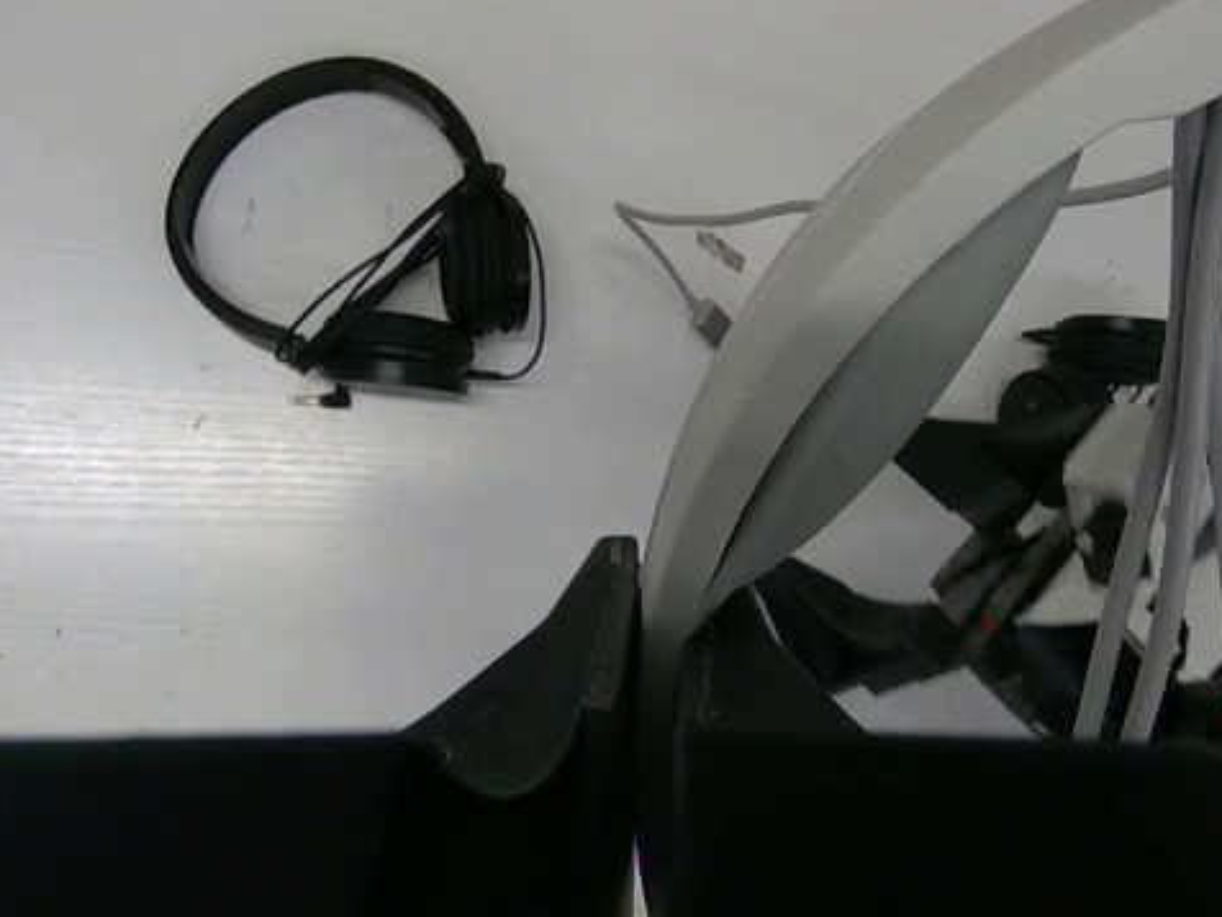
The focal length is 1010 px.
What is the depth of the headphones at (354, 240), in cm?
47.5
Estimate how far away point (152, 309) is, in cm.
46.8
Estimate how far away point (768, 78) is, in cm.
57.0
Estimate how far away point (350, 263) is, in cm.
49.4
